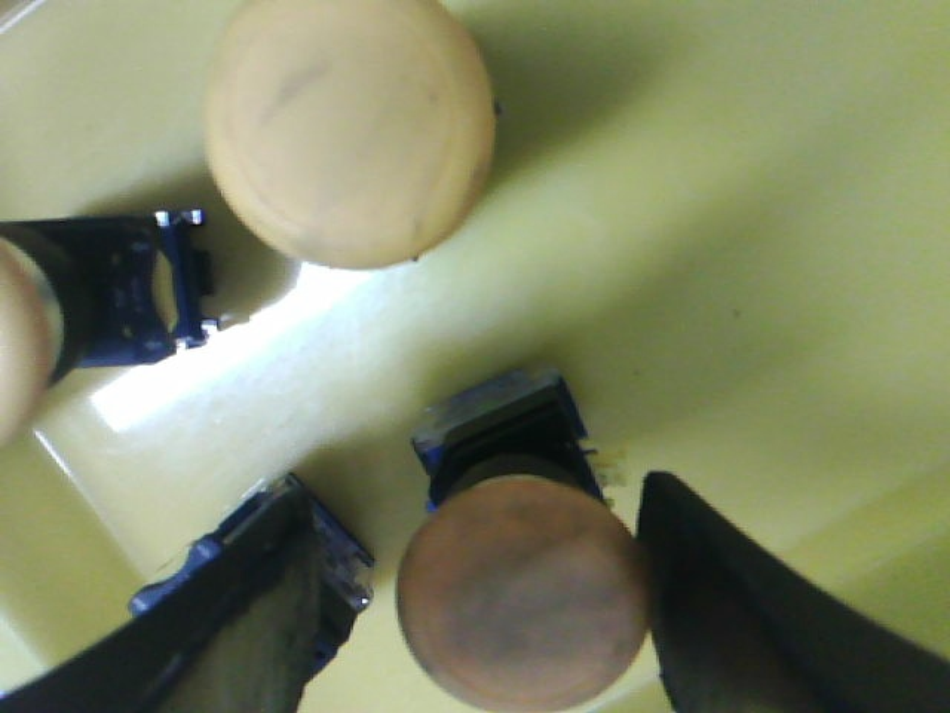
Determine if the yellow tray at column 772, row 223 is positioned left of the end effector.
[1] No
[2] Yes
1

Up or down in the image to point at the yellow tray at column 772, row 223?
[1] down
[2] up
2

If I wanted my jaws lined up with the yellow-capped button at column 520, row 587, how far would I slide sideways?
Right 0.4 cm.

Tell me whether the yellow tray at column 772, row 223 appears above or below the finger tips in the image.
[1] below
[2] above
2

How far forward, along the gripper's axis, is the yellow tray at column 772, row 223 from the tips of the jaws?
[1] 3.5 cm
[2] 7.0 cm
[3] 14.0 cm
2

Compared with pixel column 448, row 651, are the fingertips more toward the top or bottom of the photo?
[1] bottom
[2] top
2

